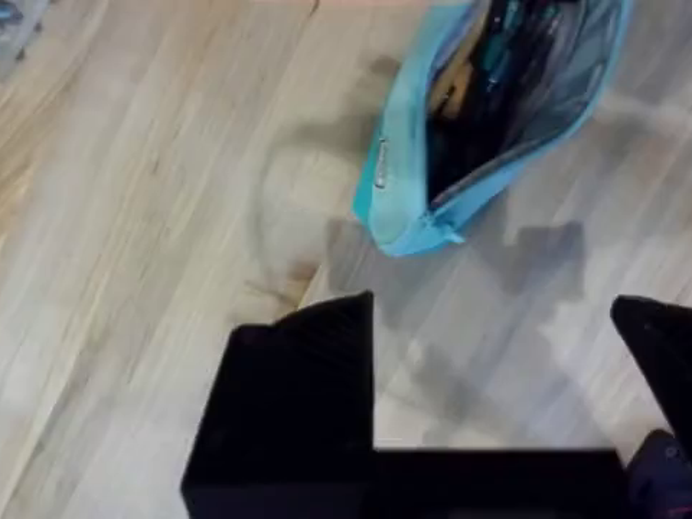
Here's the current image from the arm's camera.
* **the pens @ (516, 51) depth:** 335 millimeters
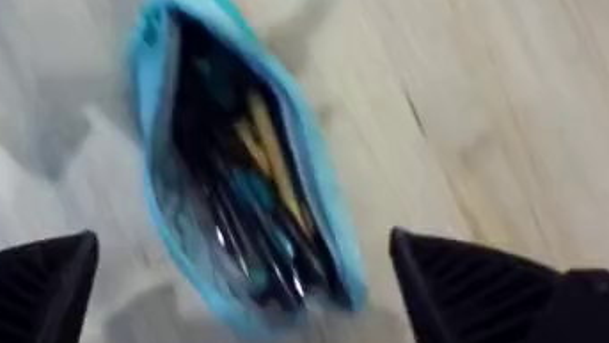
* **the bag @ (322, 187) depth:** 370 millimeters
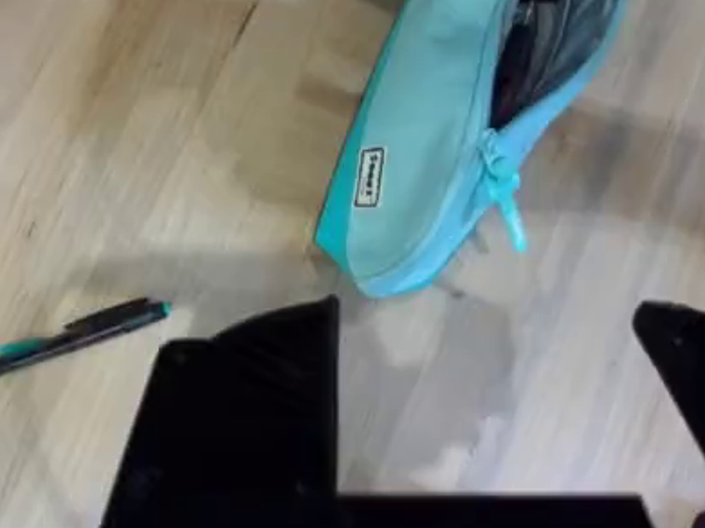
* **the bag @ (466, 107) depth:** 322 millimeters
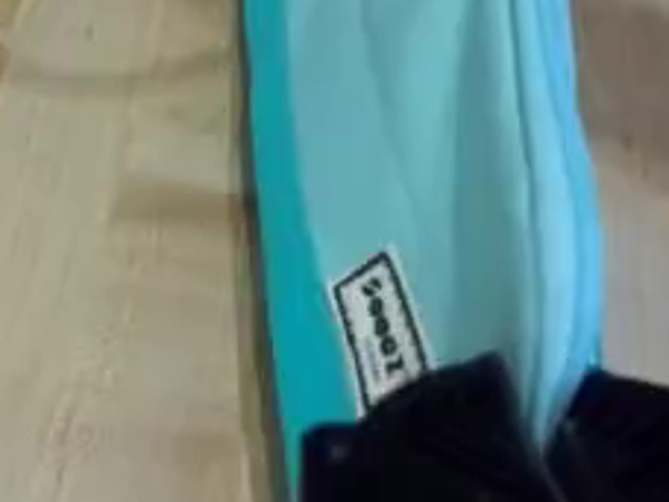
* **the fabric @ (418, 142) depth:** 220 millimeters
